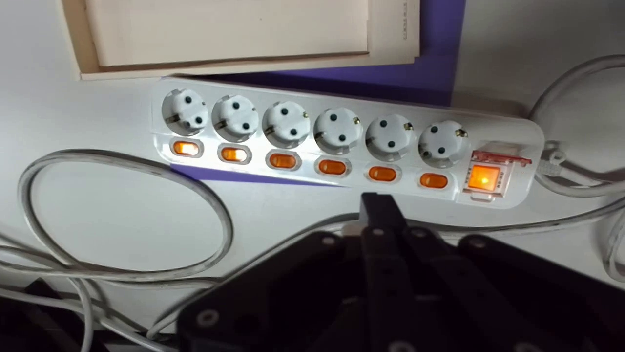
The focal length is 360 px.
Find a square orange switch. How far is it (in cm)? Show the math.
Position in the image: (485, 174)
Endpoints: (470, 175), (497, 179)
Size in pixels = √((497 - 470)² + (179 - 175)²) = 27 px
Physical size ≈ 2.1 cm
Distance = focal length × physical size / size in pixels = 360 × 2.1 / 27 = 28.0 cm
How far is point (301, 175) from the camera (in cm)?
30.5
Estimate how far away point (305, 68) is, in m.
0.286
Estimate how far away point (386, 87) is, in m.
0.311
